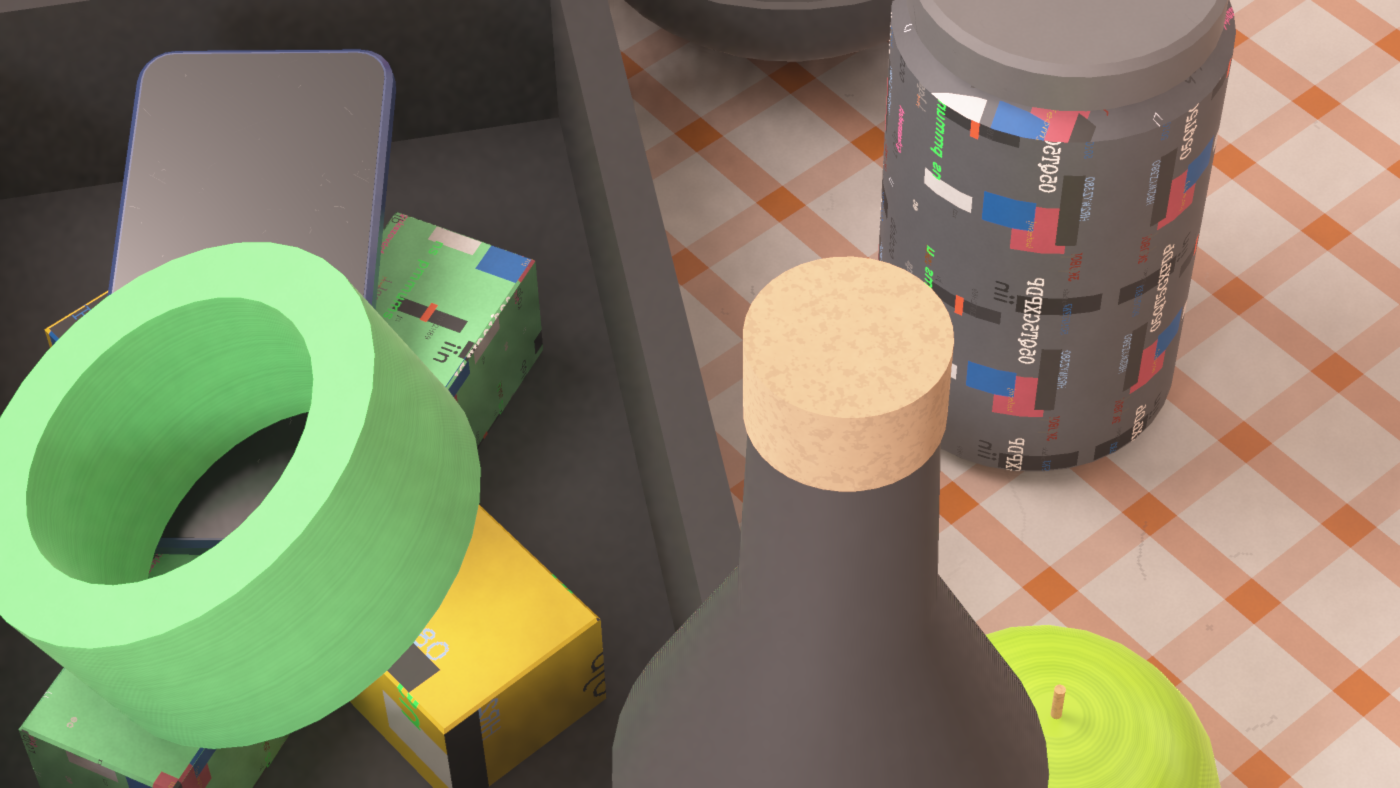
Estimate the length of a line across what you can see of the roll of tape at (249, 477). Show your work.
Real size ~ 10.4 cm
Opposite edges: (62, 665), (395, 332)
Size in the image = sqrt((395 - 62)**2 + (665 - 332)**2) = 471 px
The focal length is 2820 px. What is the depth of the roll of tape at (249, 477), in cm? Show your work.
Depth = focal length * real size / size in the image = 2820 * 10.4 / 471 = 62.3 cm
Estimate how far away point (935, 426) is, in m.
0.404
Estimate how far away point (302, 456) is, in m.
0.609
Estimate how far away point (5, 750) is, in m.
0.708
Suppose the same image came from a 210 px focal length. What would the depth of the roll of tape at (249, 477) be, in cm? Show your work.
Depth = focal length * real size / size in the image = 210 * 10.4 / 471 = 4.6 cm
